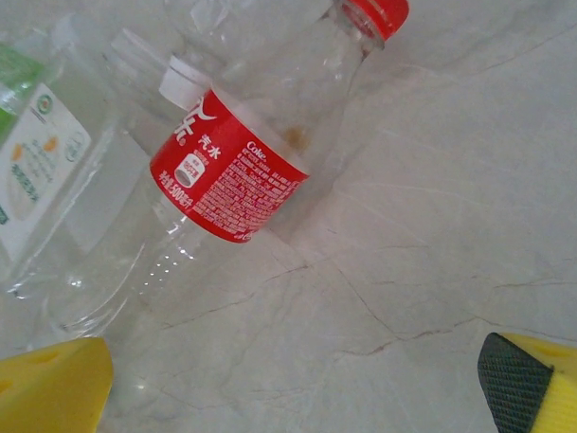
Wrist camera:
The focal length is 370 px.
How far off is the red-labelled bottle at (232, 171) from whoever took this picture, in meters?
0.152 m.
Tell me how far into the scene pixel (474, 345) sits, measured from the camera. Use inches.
6.4 in.
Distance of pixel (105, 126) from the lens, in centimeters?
19.5 cm.
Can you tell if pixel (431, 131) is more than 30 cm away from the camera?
No.
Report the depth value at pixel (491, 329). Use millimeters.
160 mm.
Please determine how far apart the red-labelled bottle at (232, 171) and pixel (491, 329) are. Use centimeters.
13.0 cm.
